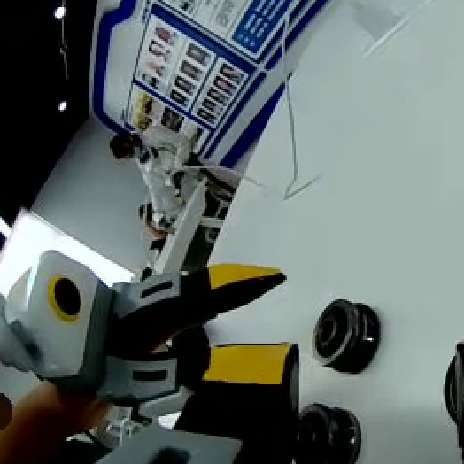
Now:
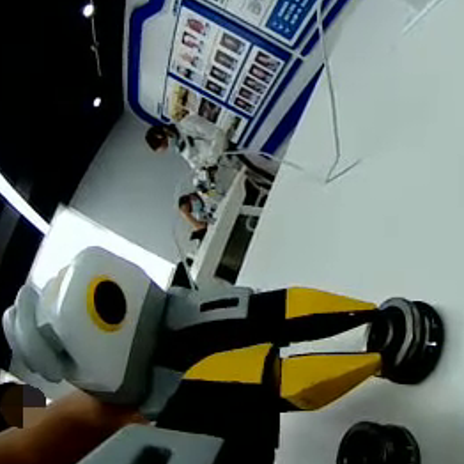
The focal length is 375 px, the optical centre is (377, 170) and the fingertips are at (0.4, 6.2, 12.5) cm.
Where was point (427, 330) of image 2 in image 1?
[365, 327]
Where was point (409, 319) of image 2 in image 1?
[351, 318]
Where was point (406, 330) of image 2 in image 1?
[347, 327]
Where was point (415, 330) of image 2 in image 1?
[354, 327]
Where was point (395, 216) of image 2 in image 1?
[345, 232]
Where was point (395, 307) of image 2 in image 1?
[340, 307]
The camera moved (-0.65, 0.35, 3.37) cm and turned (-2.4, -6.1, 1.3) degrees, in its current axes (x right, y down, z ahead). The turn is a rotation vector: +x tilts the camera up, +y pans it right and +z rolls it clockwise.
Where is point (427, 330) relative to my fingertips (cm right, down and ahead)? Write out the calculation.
Same point in image 1: (365, 327)
Lens distortion: significant, but it mostly cancels in the depth
Corrected for the turn = (365, 327) rotated by (2.4, 6.1, -1.3) degrees = (408, 309)
Parallax in y = 309 - 330 = -21 px
Pixels from centre = 309 - 170 = 139 px
Depth = (focal length * move down - pixels from centre * move ahead) / parallax = (375 * 0.35 - 139 * 3.37) / (-21) = (131.25 - 468.43) / (-21) = -337.18 / (-21) = 16.1 cm
Right of the camera ≈ 2.3 cm
Down from the camera ≈ 7.3 cm
From the fingertips = (right, down, depth) - fingertips = (2.3, 7.3, 16.1) - (0.4, 6.2, 12.5) = (1.9, 1.1, 3.6) cm
Between the fingers? no
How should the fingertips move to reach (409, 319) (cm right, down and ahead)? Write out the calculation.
Same point in image 1: (351, 318)
Lens distortion: small
Corrected for the turn = (351, 318) rotated by (2.4, 6.1, -1.3) degrees = (394, 300)
Parallax in y = 300 - 319 = -19 px
Pixels from centre = 300 - 170 = 130 px
Depth = (focal length * move down - pixels from centre * move ahead) / parallax = (375 * 0.35 - 130 * 3.37) / (-19) = (131.25 - 438.1) / (-19) = -306.85 / (-19) = 16.2 cm
Right of the camera ≈ 1.5 cm
Down from the camera ≈ 6.8 cm
From the fingertips = (right, down, depth) - fingertips = (1.5, 6.8, 16.2) - (0.4, 6.2, 12.5) = (1.1, 0.6, 3.7) cm
Between the fingers? no
